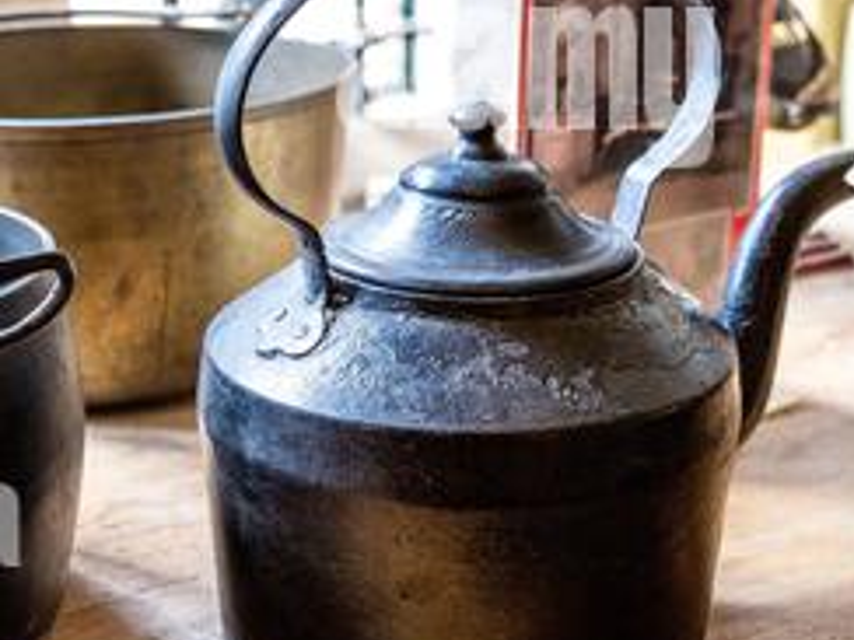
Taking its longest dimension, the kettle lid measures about 0.111 m.
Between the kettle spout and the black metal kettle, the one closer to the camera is the black metal kettle.
